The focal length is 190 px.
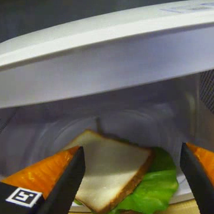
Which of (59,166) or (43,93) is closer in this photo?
(43,93)

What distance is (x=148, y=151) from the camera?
222 mm

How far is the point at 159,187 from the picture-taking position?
0.188 meters

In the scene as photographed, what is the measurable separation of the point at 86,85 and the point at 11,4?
0.456 m

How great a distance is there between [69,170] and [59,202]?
0.034 m

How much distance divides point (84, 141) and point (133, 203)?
114 mm

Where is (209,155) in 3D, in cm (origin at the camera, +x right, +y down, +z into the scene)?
(7.2, 4.5, 12.1)

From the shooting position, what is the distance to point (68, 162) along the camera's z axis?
0.137 m

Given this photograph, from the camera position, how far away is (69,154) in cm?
14.8

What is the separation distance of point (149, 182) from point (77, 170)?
98mm

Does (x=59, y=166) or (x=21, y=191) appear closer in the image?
(x=21, y=191)

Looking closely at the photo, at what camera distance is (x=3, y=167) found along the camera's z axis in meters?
0.219

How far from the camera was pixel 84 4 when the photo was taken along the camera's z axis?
0.372 metres

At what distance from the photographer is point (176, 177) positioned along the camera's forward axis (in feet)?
0.635

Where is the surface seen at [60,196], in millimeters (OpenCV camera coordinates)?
(-28, 61, 99)

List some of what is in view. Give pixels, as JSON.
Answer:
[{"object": "microwave oven", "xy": [164, 49]}]

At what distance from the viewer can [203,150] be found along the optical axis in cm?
13.0

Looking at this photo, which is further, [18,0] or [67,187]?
[18,0]
